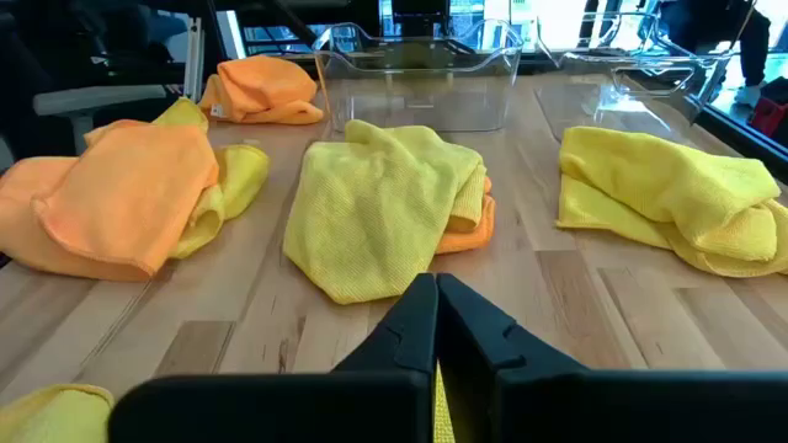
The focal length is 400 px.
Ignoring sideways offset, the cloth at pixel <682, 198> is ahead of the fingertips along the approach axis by 8.0 inches.
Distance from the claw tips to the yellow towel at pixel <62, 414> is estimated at 8.8 inches.
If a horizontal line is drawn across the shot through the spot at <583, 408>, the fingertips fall above it.
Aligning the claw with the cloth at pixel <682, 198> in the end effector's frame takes 8.2 inches right and 1.4 inches down.
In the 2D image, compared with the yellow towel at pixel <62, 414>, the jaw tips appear higher.
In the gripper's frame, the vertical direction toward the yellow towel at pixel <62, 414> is down.
